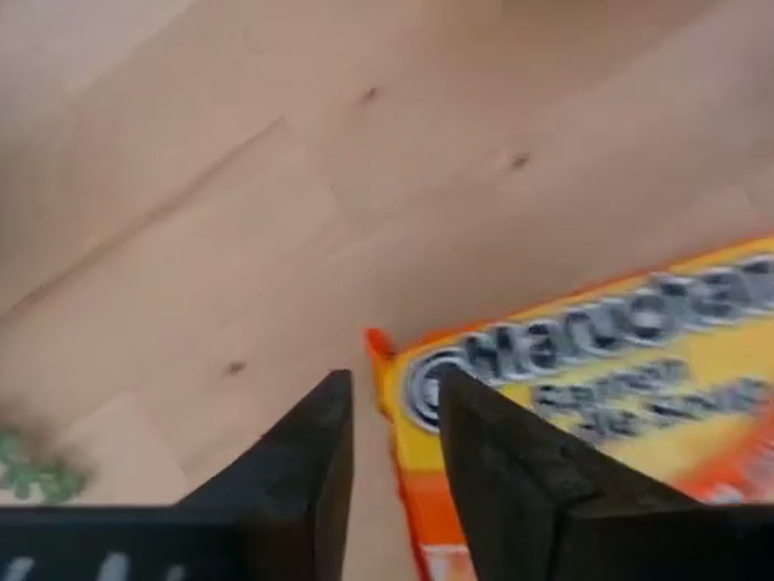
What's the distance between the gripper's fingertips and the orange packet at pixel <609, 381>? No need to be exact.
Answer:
~0.06 meters.
